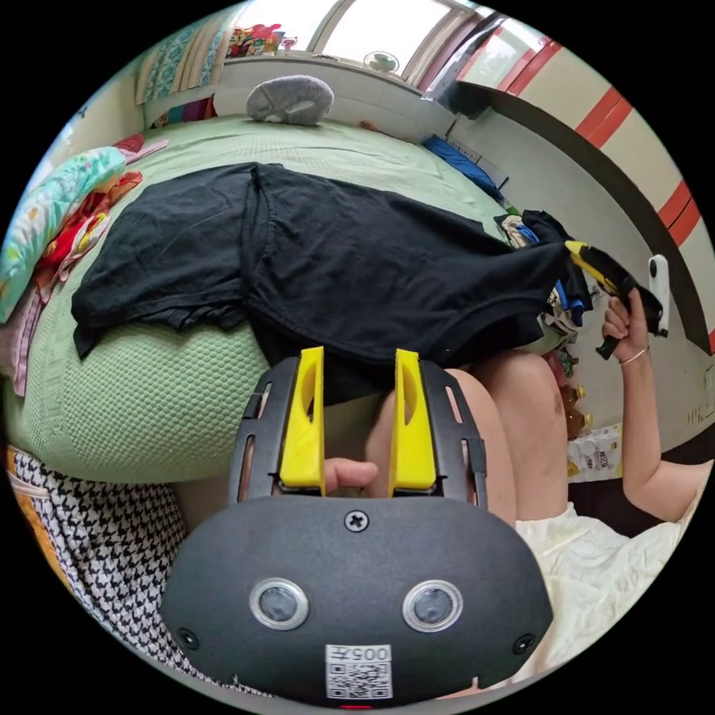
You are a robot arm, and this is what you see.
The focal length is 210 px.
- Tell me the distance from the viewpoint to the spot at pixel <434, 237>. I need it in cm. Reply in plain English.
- The spot at pixel <434, 237> is at a depth of 35.5 cm.
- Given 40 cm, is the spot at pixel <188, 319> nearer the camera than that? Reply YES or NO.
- YES
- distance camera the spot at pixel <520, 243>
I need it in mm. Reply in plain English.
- The spot at pixel <520, 243> is at a depth of 490 mm.
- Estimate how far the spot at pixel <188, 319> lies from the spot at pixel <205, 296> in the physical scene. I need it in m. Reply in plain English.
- Between the spot at pixel <205, 296> and the spot at pixel <188, 319>, the distance is 0.034 m.
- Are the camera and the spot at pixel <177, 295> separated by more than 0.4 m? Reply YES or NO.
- NO
